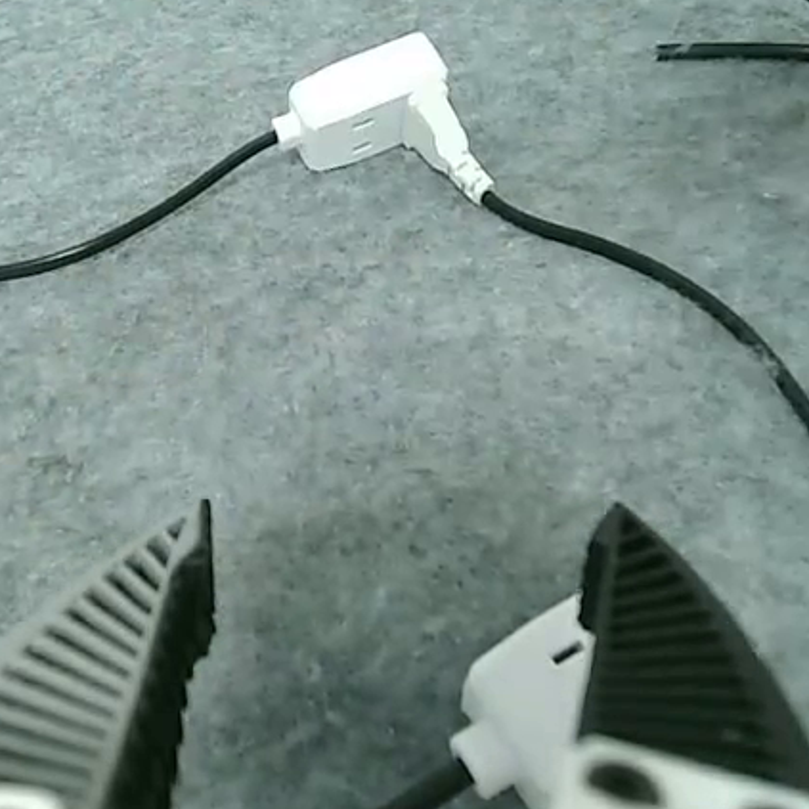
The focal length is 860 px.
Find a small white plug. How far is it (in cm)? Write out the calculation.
Position in the image: (523, 691)
Edge pixels: (496, 793), (546, 613)
Span in pixels = √((546 - 496)² + (793 - 613)²) = 187 px
Actual span ≈ 3.4 cm
Distance = focal length × actual span / span in pixels = 860 × 3.4 / 187 = 15.6 cm
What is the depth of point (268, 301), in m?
0.26
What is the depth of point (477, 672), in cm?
16.5
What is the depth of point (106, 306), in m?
0.27
